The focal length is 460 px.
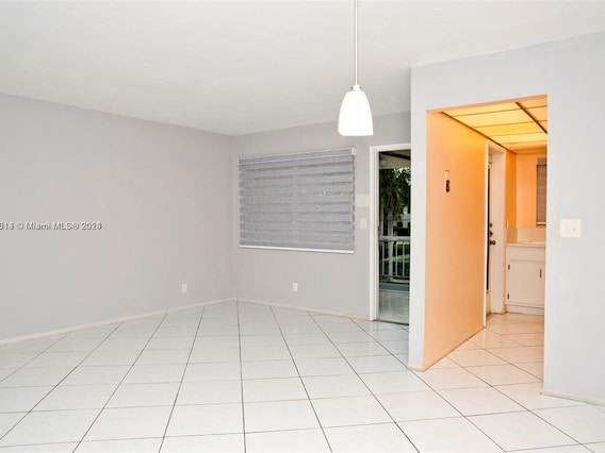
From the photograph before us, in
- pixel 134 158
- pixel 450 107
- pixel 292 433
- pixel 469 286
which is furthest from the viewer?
pixel 134 158

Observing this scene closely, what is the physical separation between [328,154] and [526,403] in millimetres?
3592

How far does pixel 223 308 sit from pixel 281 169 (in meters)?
2.01

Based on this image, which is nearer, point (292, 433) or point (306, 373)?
point (292, 433)

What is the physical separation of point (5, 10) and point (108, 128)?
260 centimetres

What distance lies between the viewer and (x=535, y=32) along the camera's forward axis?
2880 mm

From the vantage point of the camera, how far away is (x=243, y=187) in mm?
6557

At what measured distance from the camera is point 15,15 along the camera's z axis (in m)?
2.66

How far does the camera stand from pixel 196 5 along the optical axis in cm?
253

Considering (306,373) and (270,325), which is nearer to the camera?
(306,373)

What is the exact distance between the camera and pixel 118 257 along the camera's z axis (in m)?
5.26

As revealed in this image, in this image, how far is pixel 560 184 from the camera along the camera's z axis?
3.04 meters

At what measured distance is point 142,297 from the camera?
5506 mm

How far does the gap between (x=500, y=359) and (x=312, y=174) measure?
10.1ft

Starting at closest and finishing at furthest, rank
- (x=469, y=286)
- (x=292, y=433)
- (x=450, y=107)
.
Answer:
(x=292, y=433), (x=450, y=107), (x=469, y=286)

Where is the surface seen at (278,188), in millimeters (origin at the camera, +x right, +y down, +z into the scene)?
(-323, -510, 6174)

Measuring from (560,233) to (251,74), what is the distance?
260 cm

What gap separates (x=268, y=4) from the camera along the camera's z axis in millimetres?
2513

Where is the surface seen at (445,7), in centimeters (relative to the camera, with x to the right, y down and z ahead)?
(80, -122, 254)

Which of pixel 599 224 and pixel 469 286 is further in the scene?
pixel 469 286

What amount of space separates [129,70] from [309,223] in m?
2.95

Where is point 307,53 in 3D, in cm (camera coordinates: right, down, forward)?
(3, -124, 327)

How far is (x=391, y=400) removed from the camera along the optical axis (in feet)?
10.00
